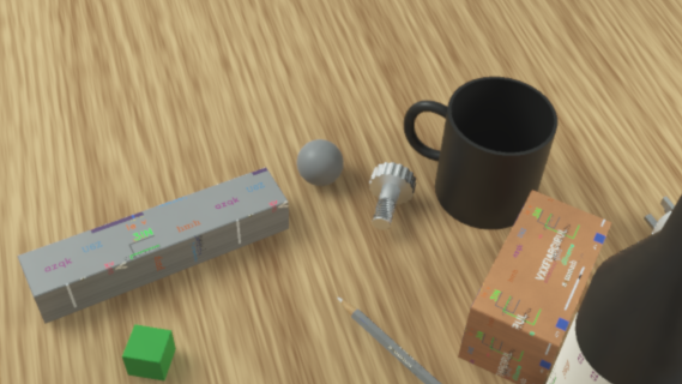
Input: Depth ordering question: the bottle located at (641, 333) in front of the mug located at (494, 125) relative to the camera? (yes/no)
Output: Yes
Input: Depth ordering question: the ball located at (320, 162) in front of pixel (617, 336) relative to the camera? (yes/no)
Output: No
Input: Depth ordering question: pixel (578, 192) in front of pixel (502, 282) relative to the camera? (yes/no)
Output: No
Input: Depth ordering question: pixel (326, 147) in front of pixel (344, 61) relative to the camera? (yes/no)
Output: Yes
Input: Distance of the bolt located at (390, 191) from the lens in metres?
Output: 0.737 meters
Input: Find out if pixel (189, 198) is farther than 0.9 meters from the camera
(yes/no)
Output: No
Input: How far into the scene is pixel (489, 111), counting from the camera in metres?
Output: 0.760 meters
